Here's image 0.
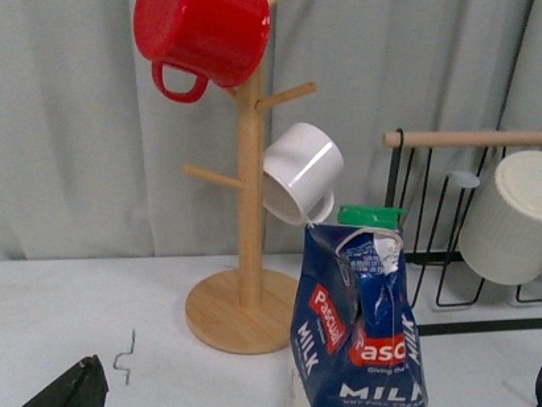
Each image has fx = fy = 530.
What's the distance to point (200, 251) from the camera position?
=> approx. 60.2 centimeters
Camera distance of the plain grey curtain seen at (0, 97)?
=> approx. 47.1 centimeters
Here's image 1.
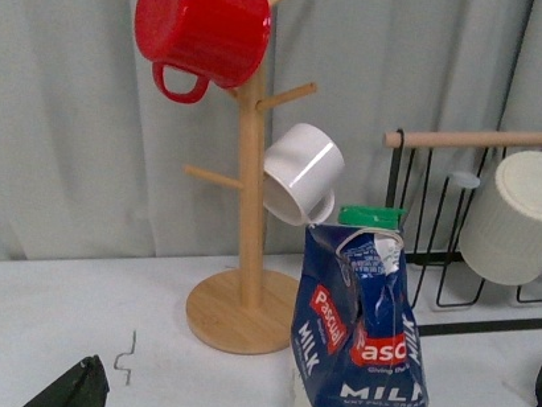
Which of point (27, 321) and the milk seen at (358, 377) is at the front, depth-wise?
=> the milk seen at (358, 377)
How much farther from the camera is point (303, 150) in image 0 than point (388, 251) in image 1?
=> 22.3 centimeters
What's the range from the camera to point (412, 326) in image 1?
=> approx. 25.6 centimeters
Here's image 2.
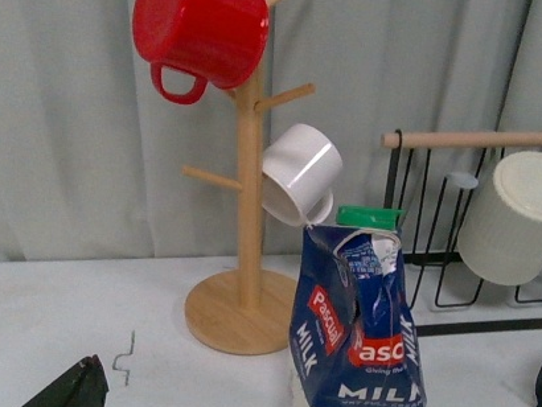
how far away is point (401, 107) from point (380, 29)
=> approx. 8.6 centimeters
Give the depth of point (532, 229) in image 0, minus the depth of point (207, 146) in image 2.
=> -10.4 centimeters
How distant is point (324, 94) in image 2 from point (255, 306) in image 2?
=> approx. 20.9 centimeters
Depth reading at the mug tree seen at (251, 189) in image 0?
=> approx. 44.5 centimeters
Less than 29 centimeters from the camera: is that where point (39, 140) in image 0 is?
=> no
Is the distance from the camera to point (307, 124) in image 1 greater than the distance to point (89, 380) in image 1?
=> yes
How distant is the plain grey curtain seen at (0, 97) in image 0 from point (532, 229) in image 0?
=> approx. 46.2 centimeters
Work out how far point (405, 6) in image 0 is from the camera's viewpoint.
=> approx. 48.5 centimeters
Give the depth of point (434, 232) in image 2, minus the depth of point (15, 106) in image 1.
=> 8.3 centimeters
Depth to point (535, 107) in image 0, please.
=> approx. 54.3 centimeters
